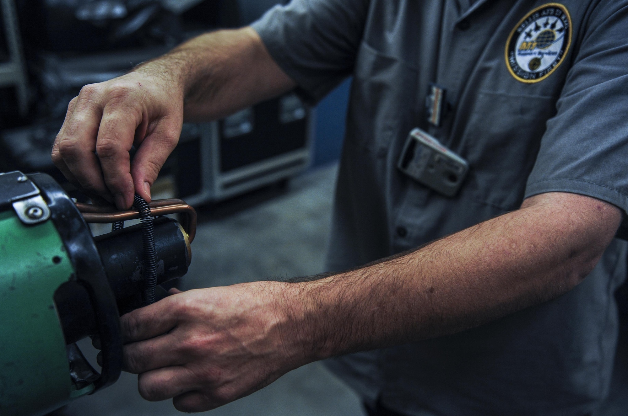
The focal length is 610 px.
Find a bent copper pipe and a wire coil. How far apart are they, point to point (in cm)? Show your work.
Bent copper pipe: at (132, 214), depth ≈ 56.4 cm
Wire coil: at (147, 249), depth ≈ 54.4 cm
Difference across the image ≈ 3.6 cm
Depth difference = 56.4 − 54.4 = 2.0 cm
Distance = √(difference across the image² + depth difference²) = √(3.6² + 2.0²) = 4.1 cm
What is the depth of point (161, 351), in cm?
52.9
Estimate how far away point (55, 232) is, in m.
0.484
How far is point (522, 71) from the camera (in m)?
0.659
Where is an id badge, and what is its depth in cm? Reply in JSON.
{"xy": [432, 163], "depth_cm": 72.4}
